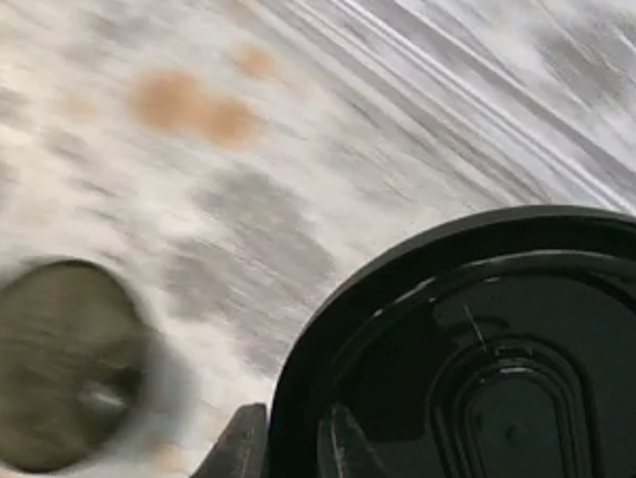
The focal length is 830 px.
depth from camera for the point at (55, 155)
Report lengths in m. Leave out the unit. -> 0.471
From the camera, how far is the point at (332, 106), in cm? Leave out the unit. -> 45.3
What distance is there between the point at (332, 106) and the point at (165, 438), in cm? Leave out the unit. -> 19.5
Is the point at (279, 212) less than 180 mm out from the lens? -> No
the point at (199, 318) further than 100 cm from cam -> No
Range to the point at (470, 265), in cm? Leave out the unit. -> 13.1
